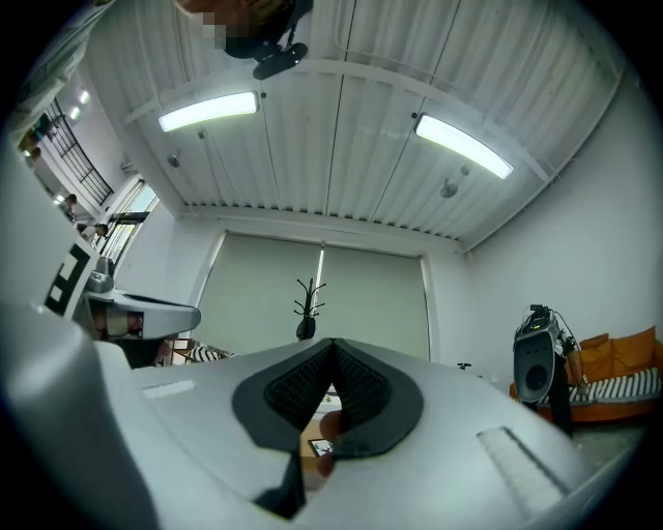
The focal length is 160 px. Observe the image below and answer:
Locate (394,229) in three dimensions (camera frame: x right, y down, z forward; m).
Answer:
(0.988, -0.510, 2.435)

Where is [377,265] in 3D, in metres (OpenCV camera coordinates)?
(0.698, 0.082, 2.431)

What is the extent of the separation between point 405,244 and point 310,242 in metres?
1.57

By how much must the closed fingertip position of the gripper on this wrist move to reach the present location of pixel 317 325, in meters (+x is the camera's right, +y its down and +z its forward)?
(-0.203, 0.791, 1.816)

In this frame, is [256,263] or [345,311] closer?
[345,311]

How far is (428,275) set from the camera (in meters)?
2.31

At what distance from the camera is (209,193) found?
6.654 feet

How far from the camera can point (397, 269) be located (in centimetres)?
243.2

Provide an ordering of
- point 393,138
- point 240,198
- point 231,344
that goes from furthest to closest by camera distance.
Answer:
point 240,198 > point 231,344 > point 393,138

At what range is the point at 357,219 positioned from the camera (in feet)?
7.99

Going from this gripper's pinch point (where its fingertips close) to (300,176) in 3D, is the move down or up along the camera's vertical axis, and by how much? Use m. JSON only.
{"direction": "up", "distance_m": 1.108}

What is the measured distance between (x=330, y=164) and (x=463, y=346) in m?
3.06

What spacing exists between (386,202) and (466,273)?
1.99 meters

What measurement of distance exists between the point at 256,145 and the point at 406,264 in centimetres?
272.9

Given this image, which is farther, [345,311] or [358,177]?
[345,311]

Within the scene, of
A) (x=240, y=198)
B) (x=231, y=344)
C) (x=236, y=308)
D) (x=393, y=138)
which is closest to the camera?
(x=393, y=138)

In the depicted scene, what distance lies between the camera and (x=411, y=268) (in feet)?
8.10

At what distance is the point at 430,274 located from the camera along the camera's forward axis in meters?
2.27

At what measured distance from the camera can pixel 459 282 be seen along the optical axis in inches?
87.30

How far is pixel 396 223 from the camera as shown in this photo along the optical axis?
239.1cm

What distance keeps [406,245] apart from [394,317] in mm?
1180

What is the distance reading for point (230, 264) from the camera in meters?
2.17

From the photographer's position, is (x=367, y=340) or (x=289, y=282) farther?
(x=289, y=282)

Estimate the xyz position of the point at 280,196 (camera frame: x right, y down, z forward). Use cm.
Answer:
(-77.8, -93.5, 210.9)

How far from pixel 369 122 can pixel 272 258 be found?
211.9cm

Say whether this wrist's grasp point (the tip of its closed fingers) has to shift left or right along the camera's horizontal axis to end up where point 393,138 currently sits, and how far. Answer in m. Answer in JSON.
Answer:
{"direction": "right", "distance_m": 0.600}

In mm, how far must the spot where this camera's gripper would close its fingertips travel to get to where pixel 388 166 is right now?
1939
